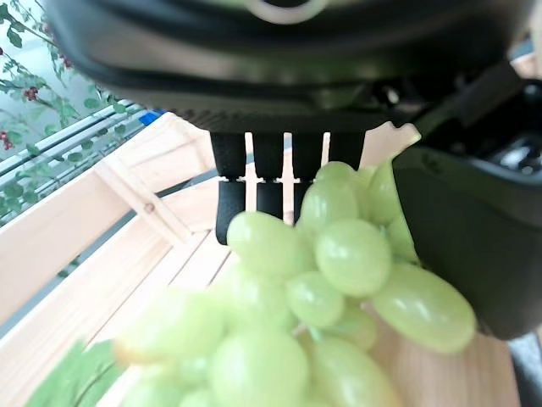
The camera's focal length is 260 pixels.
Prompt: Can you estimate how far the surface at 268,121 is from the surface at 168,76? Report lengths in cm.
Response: roughly 2.9 cm

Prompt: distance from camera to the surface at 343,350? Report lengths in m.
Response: Depth: 0.081 m.

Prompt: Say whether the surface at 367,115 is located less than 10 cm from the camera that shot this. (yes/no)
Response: Yes.

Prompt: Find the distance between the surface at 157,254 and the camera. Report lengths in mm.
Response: Approximately 313 mm.

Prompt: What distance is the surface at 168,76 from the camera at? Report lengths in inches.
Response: That's 2.1 in.

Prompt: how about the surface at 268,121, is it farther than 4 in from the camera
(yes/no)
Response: No.

